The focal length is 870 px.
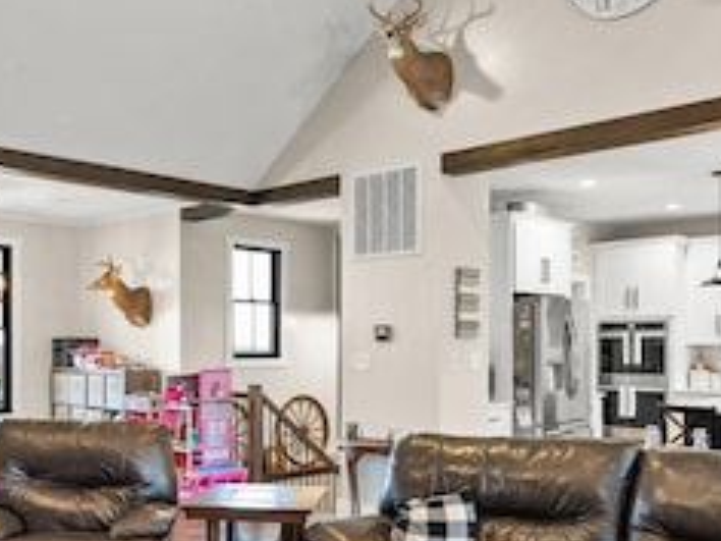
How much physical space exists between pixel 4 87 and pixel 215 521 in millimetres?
2919

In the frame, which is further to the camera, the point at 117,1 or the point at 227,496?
the point at 117,1

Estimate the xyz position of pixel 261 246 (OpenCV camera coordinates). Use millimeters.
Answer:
(-1048, -218, 8897)

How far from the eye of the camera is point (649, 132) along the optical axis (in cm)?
488

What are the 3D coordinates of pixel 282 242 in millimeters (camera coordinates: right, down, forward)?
(-845, -253, 9073)

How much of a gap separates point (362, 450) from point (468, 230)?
165cm

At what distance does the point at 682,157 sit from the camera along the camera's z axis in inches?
236

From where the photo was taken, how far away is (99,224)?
8.97 m

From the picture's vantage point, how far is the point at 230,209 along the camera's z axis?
7467mm

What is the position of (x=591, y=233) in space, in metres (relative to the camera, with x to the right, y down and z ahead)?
(2.42, -0.35, 9.62)

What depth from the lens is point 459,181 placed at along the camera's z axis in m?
5.85

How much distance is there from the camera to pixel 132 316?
325 inches

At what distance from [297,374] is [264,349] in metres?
0.46

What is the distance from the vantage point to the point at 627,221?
9.46 meters

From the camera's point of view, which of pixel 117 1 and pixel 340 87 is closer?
pixel 117 1

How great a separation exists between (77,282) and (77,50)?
14.7 ft

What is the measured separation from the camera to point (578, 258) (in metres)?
9.45

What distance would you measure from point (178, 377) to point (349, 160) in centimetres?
282

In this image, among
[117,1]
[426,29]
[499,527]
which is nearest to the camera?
[499,527]

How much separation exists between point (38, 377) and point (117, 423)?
4.95 meters

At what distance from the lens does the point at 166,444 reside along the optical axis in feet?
13.9

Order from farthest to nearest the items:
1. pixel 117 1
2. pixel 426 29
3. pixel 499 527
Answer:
pixel 426 29
pixel 117 1
pixel 499 527
